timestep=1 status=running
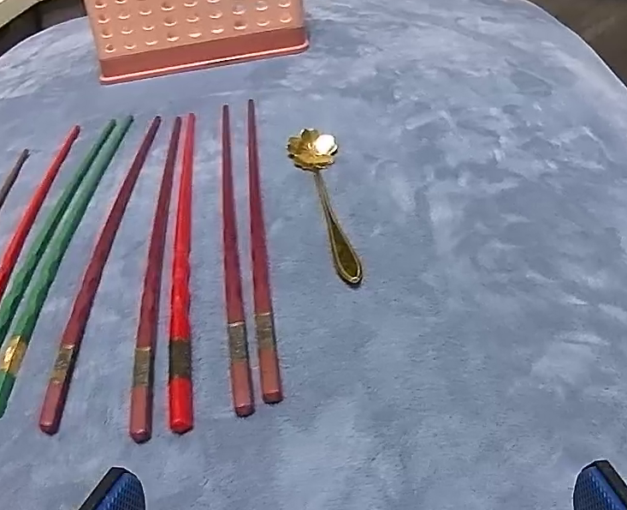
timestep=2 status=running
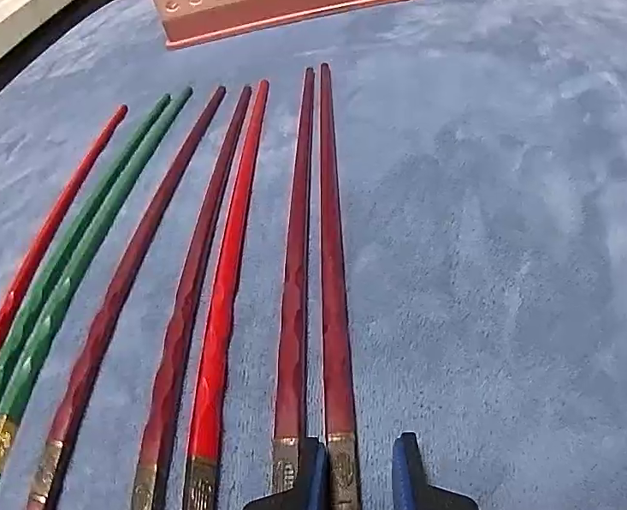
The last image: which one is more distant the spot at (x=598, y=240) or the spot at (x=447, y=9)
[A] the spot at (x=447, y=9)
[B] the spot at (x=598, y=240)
A

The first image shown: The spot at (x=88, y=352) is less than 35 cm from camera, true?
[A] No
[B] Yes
B

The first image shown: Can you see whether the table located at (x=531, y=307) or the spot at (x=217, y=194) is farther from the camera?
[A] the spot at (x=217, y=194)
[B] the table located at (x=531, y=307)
A

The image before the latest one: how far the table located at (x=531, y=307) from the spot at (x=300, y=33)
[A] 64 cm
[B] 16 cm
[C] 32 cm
C

